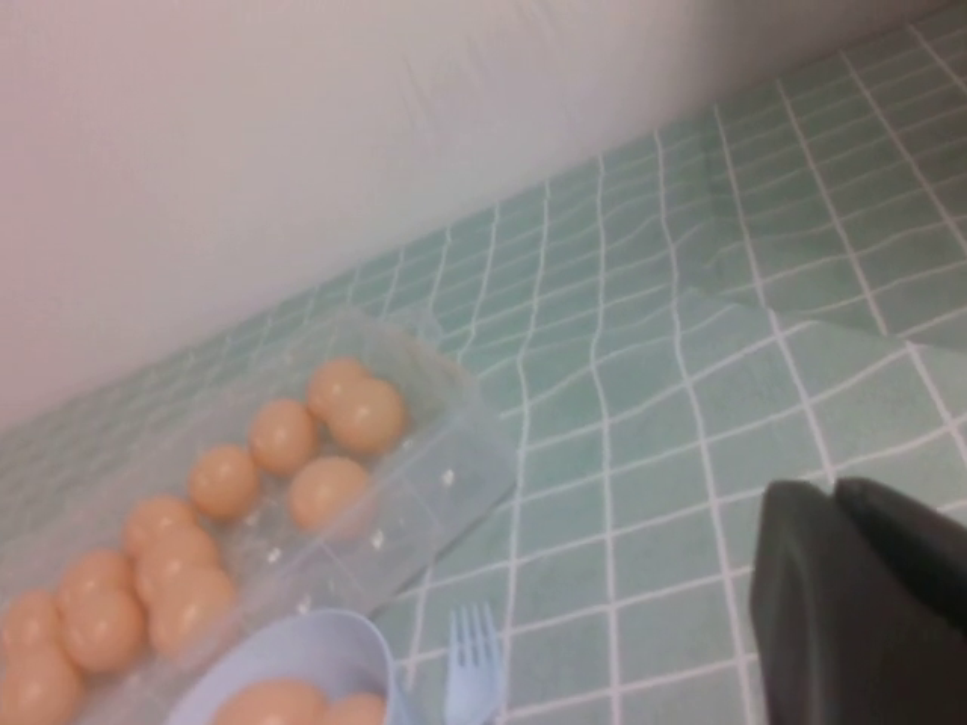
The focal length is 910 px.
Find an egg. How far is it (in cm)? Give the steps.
Location: (283, 437)
Edge pixels: (256, 460), (308, 414)
Apparent span = sqrt((308 - 256)^2 + (460 - 414)^2) = 69 px
Real span: about 4.2 cm
Distance = focal length * real span / apparent span = 910 * 4.2 / 69 = 55.4 cm
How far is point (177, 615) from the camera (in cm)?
46.1
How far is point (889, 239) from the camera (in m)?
0.469
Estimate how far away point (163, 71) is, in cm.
77.7
